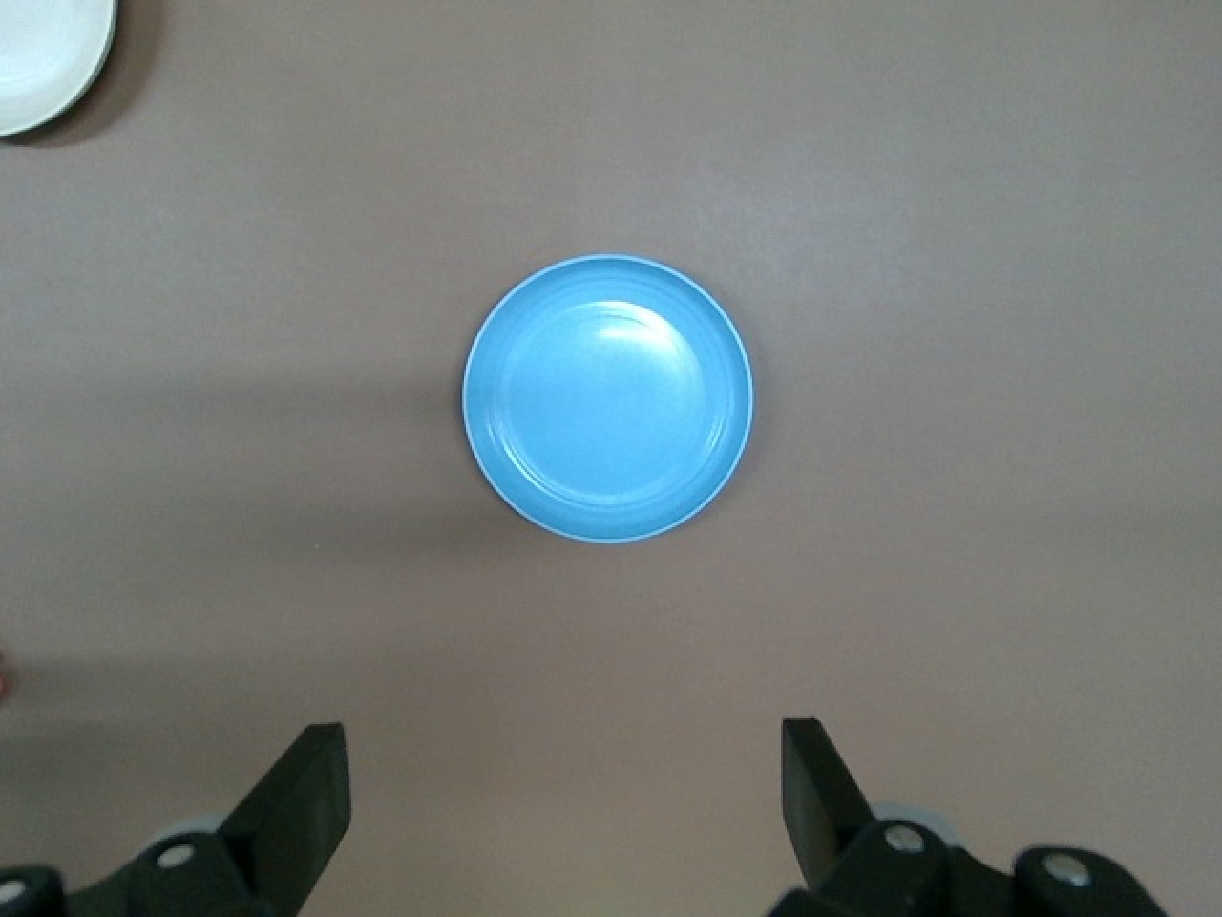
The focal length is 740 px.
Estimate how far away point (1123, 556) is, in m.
0.55
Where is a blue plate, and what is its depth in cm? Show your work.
Location: (608, 371)
Endpoints: (464, 398), (751, 398)
Apparent size = 751 - 464 = 287 px
Physical size ≈ 19.6 cm
Depth = focal length * physical size / apparent size = 740 * 19.6 / 287 = 50.5 cm
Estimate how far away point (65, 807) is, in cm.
60.4
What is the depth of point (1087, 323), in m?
0.51
